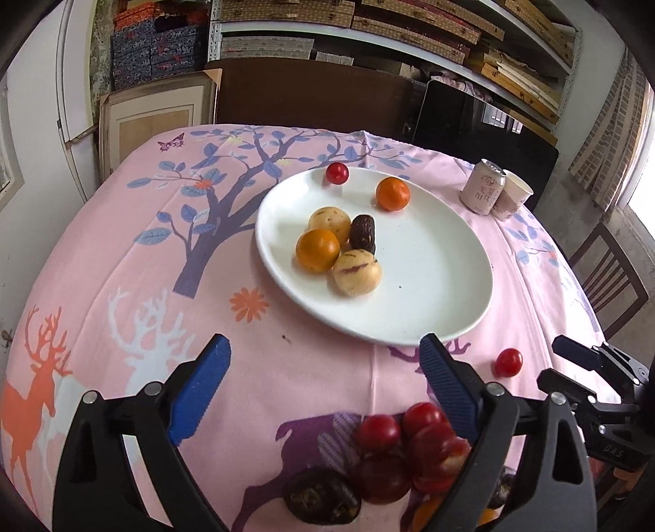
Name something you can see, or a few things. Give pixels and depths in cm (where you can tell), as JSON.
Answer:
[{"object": "small red tomato", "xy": [337, 173], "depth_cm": 29.4}, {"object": "chair", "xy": [610, 278]}, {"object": "striped yellow fruit", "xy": [357, 273], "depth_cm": 19.9}, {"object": "white plate", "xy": [430, 295], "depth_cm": 23.3}, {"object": "orange", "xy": [317, 251], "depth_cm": 20.6}]

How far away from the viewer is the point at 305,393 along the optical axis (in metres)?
0.164

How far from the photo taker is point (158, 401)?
6.0 cm

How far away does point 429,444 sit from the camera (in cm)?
10.6

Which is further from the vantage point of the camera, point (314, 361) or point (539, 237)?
point (539, 237)

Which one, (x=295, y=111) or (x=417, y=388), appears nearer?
(x=417, y=388)

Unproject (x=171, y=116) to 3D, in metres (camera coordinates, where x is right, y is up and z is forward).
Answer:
(-0.645, 0.647, 0.775)

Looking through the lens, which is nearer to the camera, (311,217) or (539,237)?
(311,217)

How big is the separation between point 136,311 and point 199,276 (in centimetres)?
6.9

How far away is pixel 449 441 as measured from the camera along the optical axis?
0.103m

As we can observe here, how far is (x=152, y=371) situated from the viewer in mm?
146

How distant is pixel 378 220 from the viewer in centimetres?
30.0

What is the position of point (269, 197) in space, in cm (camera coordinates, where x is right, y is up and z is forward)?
(-5.6, 7.5, 24.8)

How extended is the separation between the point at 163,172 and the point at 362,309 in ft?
1.146

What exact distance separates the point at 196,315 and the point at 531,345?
0.358 metres

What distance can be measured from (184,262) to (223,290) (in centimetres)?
5.4

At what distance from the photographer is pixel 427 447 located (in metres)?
0.106

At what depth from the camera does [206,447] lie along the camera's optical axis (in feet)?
0.406
